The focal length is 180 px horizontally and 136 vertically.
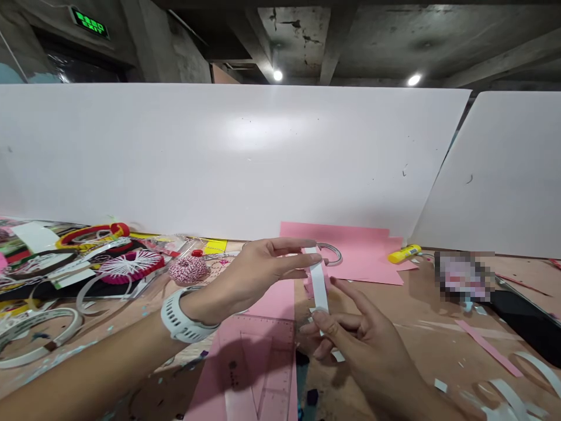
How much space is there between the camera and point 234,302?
18.8 centimetres

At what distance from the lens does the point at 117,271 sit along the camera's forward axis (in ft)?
1.30

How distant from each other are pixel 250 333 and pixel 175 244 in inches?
13.88

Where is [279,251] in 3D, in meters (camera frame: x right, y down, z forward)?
(-0.001, 0.081, 0.273)

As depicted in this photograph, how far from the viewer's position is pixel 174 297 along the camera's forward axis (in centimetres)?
19.8

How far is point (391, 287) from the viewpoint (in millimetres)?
400

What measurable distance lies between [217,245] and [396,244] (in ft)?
1.68

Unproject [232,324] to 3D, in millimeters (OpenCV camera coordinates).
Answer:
(-80, 254, 313)

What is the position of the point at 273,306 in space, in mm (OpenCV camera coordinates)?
(-13, 240, 348)

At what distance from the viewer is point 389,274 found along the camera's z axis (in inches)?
17.04

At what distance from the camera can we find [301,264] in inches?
8.60

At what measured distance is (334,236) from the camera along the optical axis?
1.702 ft

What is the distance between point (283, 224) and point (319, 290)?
315 millimetres

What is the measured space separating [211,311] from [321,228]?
1.297 feet

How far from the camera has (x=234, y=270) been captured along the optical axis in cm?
19.9

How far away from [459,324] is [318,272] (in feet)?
1.10

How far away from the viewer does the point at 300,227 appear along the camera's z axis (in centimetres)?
52.7
